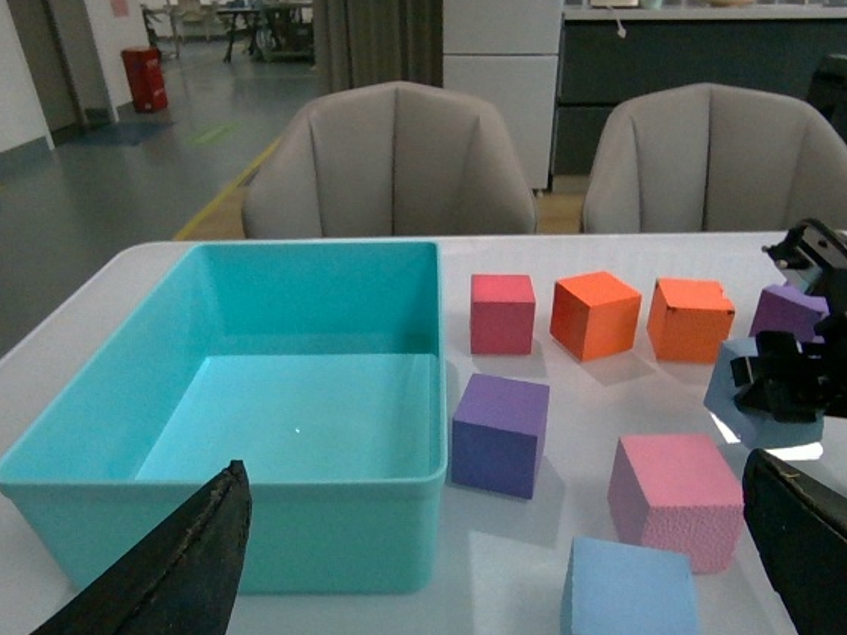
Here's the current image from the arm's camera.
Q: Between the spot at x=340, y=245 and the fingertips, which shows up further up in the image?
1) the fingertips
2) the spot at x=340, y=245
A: 2) the spot at x=340, y=245
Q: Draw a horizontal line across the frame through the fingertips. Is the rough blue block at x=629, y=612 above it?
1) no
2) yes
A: 1) no
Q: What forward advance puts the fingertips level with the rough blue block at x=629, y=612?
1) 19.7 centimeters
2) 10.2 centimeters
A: 2) 10.2 centimeters
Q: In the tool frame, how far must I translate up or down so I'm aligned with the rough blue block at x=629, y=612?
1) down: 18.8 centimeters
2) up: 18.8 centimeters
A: 1) down: 18.8 centimeters
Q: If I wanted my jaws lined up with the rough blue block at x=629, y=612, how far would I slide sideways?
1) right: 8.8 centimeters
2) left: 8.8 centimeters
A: 1) right: 8.8 centimeters
